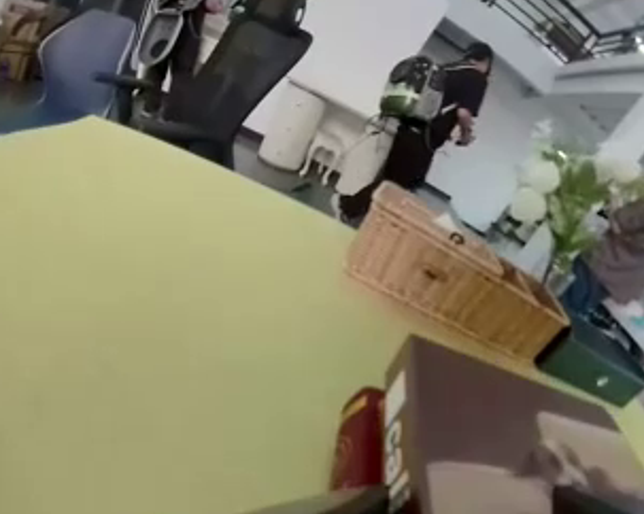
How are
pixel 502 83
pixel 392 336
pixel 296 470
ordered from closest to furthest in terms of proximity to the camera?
pixel 296 470
pixel 392 336
pixel 502 83

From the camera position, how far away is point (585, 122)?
3.809 m

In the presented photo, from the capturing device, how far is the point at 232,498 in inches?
5.87

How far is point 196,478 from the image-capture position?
15.4 centimetres

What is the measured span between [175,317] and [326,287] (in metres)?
0.156

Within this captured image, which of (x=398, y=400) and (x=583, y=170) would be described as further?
(x=583, y=170)

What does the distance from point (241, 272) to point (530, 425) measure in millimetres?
282

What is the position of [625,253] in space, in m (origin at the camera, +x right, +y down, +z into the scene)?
(1.393, -0.096, 1.068)

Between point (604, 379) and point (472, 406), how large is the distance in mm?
466

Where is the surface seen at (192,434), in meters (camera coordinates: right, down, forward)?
(-0.081, 0.094, 0.176)

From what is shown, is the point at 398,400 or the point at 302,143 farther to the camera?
the point at 302,143

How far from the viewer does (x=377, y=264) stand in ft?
1.244

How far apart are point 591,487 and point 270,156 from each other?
3152 millimetres

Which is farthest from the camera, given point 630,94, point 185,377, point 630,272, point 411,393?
point 630,94

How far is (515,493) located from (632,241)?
1.672 meters

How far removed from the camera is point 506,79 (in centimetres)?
432.2

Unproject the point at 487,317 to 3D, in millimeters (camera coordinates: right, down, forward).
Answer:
(206, 73, 364)

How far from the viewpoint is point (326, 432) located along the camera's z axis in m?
0.201

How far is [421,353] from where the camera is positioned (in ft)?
0.379

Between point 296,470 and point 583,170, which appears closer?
point 296,470

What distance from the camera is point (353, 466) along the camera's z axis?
0.134 m

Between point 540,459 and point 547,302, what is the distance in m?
0.405

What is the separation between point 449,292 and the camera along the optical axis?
14.39 inches
